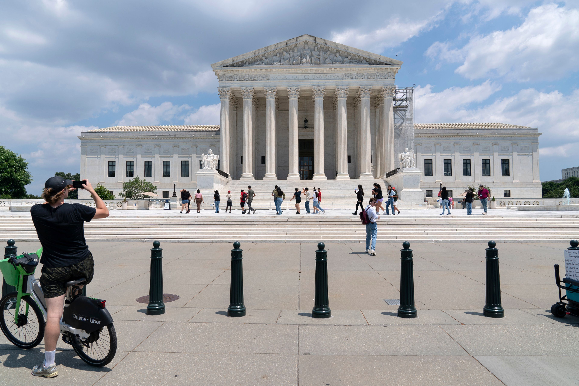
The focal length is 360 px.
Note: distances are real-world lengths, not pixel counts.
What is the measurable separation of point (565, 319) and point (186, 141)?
5788 cm

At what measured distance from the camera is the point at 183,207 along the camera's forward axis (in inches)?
992

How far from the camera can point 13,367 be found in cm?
407

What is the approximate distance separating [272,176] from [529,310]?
35633 millimetres

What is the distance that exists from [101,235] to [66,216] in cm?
1433

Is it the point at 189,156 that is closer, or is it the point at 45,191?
the point at 45,191

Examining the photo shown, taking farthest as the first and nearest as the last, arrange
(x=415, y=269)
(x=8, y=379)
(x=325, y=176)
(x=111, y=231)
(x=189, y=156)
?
(x=189, y=156) > (x=325, y=176) > (x=111, y=231) > (x=415, y=269) > (x=8, y=379)

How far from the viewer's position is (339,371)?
3.90m

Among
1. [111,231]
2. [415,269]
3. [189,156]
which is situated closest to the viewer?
[415,269]

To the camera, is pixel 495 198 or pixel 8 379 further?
pixel 495 198

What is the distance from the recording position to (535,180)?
57.2 meters

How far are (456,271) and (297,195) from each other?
45.6ft

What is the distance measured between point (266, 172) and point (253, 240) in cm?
2631

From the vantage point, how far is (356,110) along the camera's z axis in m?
47.0

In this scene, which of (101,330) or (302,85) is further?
(302,85)

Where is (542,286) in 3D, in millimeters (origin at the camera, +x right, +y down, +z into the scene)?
(5350, 1979, 7566)

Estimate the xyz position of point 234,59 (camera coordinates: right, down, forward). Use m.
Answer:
(-6.55, -15.83, 42.28)

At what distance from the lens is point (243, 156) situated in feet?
138

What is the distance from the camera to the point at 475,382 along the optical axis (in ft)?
12.1

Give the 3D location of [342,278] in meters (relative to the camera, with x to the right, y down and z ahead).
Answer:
(1.26, 2.01, 8.44)

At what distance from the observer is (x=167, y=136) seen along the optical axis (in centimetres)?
5859

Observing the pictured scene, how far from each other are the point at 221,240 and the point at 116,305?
9403 mm

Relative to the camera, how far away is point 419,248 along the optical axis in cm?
1368
